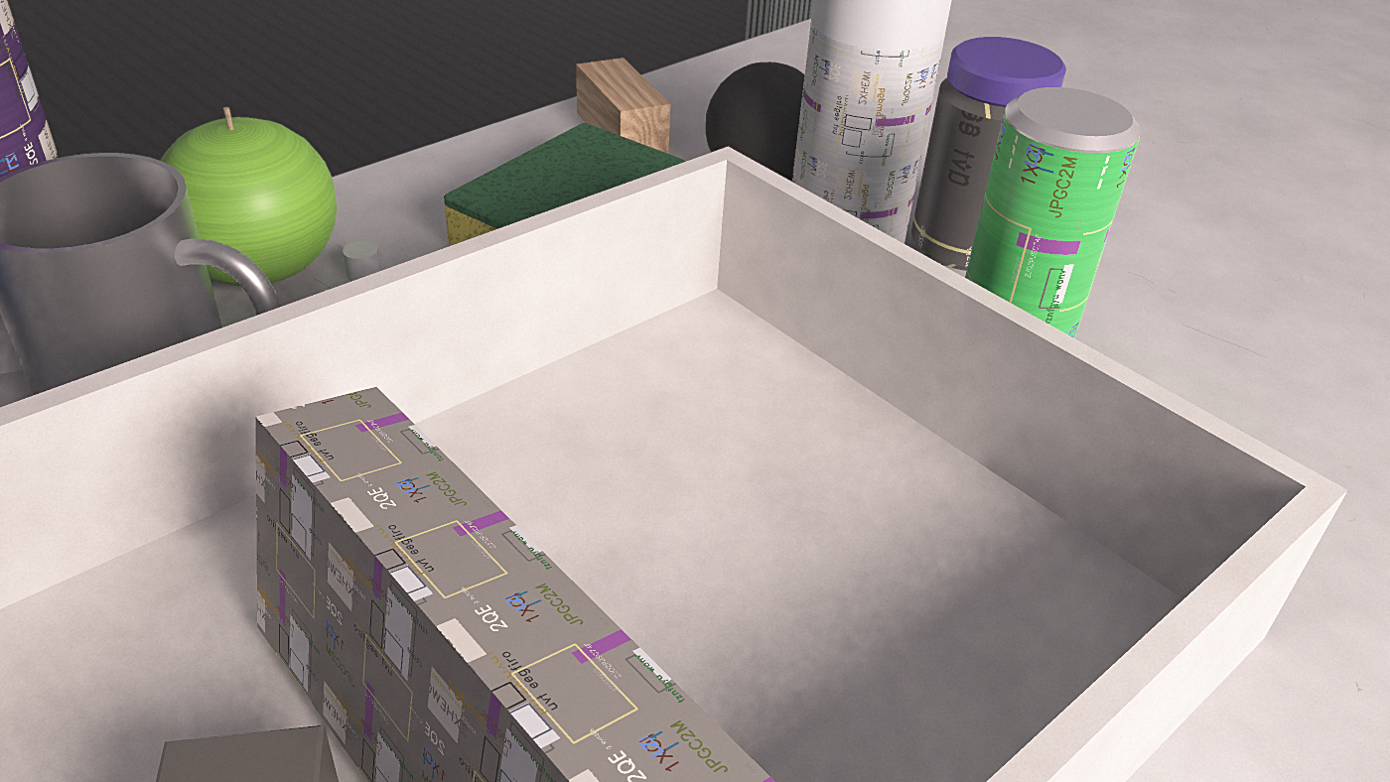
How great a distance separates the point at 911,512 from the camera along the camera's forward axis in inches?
17.88

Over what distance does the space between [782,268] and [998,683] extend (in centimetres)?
21.9

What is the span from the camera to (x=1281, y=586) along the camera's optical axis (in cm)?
37.9

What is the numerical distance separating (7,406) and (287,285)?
20.3cm

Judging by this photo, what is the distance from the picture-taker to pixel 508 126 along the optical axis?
2.332 ft

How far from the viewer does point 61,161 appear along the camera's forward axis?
461mm

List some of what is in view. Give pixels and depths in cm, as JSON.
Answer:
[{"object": "block", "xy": [623, 102], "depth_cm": 67.0}, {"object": "ball", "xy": [759, 114], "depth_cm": 61.5}]

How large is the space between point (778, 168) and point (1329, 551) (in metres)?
0.331

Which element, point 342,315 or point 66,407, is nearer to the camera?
point 66,407

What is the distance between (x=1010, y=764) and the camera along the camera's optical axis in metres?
0.282

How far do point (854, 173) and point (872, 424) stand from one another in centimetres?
14.3

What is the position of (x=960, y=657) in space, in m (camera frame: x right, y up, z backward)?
(0.093, -0.094, -0.398)

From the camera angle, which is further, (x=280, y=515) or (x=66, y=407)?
(x=66, y=407)

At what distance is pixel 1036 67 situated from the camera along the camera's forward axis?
0.547 m

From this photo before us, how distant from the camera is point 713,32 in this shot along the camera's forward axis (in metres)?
3.027

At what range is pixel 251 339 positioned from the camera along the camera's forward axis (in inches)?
15.98

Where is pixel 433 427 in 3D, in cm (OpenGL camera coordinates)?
(-11.1, -1.5, -47.9)

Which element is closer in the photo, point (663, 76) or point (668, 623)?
point (668, 623)
